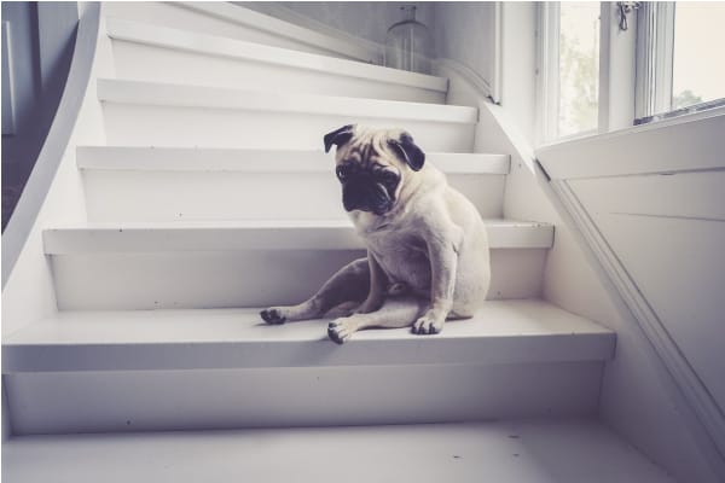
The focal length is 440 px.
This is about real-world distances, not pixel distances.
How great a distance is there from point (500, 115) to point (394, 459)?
1252 millimetres

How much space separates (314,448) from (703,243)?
77 centimetres

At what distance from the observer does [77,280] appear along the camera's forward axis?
3.41ft

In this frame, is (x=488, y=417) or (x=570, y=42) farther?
(x=570, y=42)

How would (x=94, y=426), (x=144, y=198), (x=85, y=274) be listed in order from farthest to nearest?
(x=144, y=198)
(x=85, y=274)
(x=94, y=426)

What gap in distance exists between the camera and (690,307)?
0.76 m

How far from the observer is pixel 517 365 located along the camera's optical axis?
929 millimetres

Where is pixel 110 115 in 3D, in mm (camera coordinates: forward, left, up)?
(1354, 784, 393)

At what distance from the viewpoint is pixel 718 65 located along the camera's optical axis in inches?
33.7

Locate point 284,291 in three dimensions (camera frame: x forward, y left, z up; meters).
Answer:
(1.10, 0.20, -0.13)

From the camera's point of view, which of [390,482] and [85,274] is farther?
[85,274]

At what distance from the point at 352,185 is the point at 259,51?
1103 millimetres

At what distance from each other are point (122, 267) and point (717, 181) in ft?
3.94

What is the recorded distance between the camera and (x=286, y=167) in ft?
4.11

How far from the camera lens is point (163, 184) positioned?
48.2 inches

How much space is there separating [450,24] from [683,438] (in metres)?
2.07

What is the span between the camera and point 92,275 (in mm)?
1044

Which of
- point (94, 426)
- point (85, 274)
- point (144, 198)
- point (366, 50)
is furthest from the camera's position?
point (366, 50)

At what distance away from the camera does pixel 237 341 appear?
0.82m

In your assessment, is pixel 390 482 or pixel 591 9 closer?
pixel 390 482

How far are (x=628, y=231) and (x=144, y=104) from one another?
137 centimetres

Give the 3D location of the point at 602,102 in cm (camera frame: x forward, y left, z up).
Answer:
(116, -64, 37)

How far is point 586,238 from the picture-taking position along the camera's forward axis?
104cm
